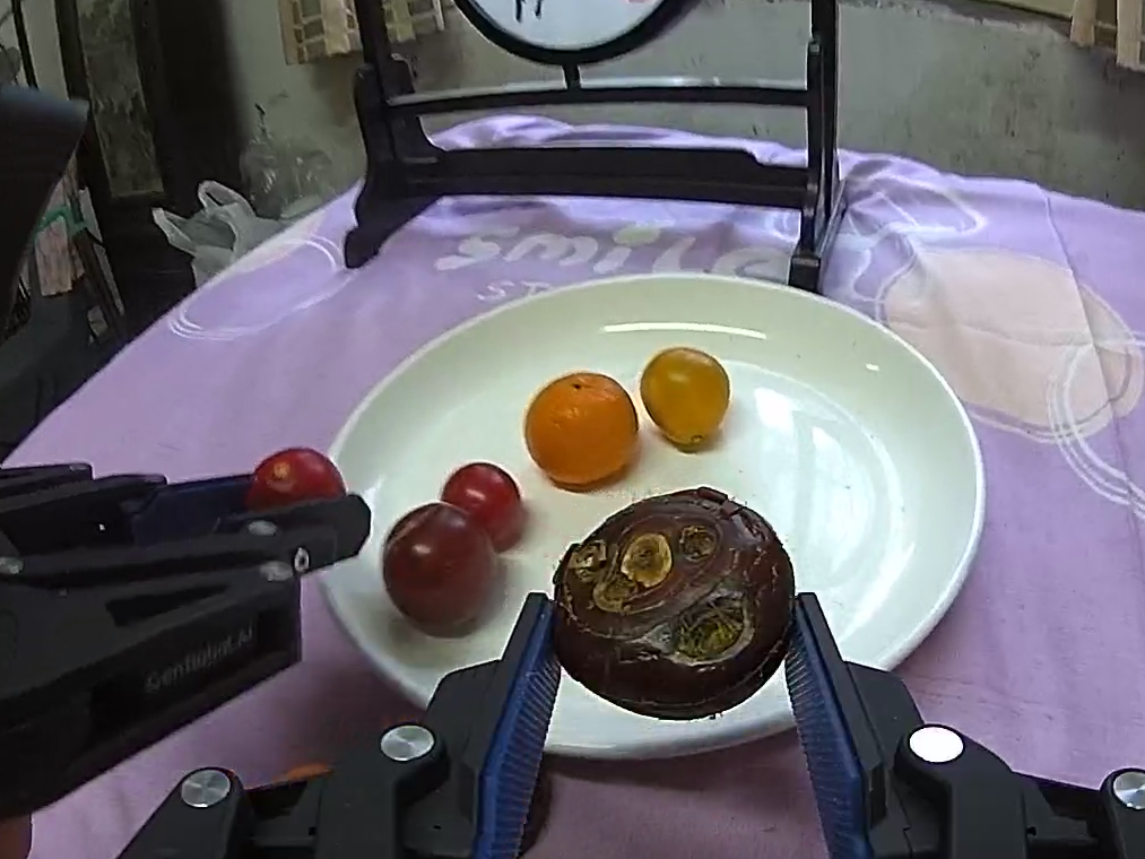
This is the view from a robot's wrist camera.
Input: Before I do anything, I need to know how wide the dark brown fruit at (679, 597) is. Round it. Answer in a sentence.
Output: Measured across, the dark brown fruit at (679, 597) comes to 4 centimetres.
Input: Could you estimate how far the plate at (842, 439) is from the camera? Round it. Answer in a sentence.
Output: The plate at (842, 439) lies at roughly 29 centimetres from the camera.
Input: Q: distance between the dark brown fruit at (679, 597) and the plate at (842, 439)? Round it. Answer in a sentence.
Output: The direct distance between the dark brown fruit at (679, 597) and the plate at (842, 439) works out to 20 centimetres.
